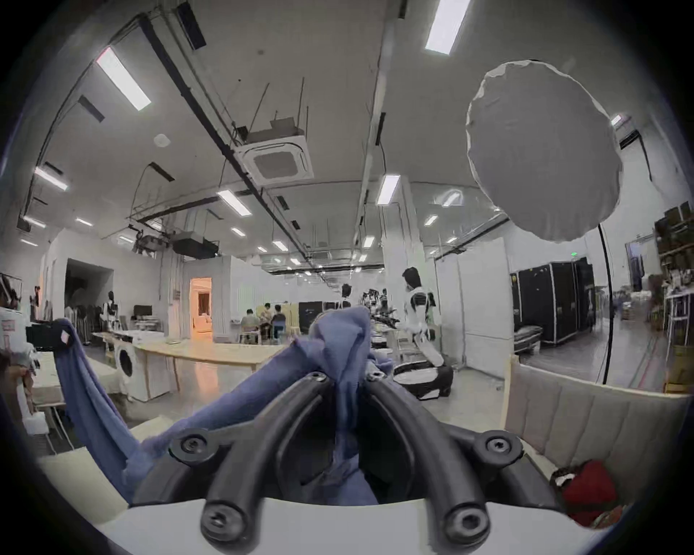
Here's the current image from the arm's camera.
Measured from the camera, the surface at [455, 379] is 2.4 m away.
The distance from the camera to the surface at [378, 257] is 8.6 m.
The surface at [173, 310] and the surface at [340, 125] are 7.9 m apart.
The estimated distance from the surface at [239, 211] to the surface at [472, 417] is 5.4 m.
